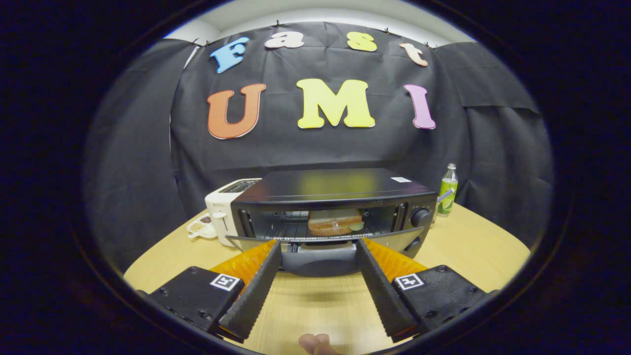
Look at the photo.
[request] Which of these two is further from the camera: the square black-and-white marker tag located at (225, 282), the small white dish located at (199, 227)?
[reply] small white dish
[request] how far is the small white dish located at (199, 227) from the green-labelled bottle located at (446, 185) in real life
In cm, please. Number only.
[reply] 82.1
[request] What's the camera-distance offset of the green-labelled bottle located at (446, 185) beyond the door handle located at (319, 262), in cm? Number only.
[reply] 26.6
